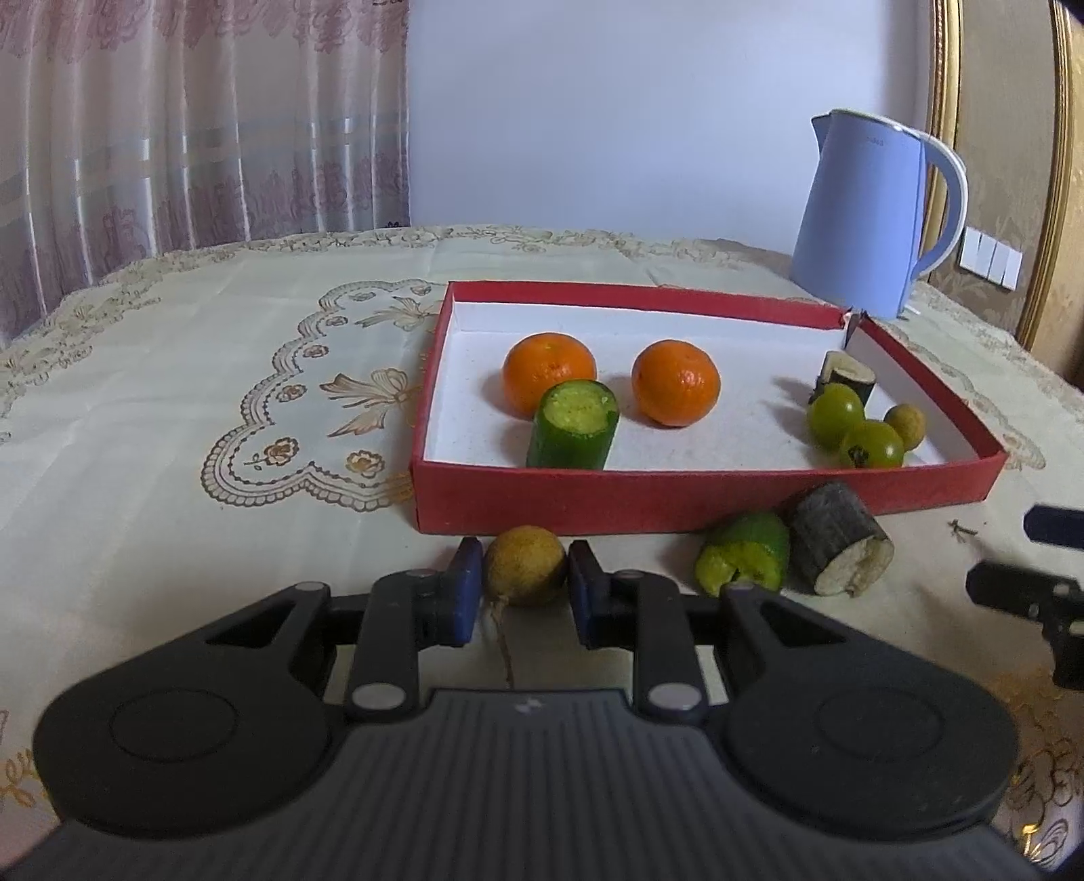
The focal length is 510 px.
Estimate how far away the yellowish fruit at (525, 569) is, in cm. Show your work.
Real size ≈ 2.4 cm
Edge pixels: (525, 526), (525, 604)
Apparent size = 604 − 526 = 78 px
Depth = focal length × real size ÷ apparent size = 510 × 2.4 ÷ 78 = 15.7 cm
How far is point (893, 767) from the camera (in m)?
0.037
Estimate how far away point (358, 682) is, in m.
0.064
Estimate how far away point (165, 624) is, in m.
0.133
